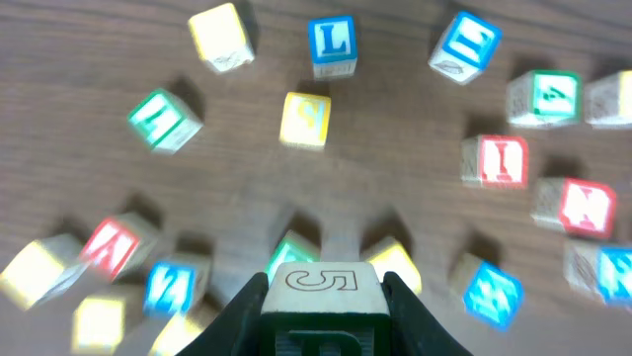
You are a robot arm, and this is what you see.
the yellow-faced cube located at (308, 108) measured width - 0.030 meters.
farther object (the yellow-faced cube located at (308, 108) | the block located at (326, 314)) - The yellow-faced cube.
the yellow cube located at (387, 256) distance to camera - 0.211 meters.
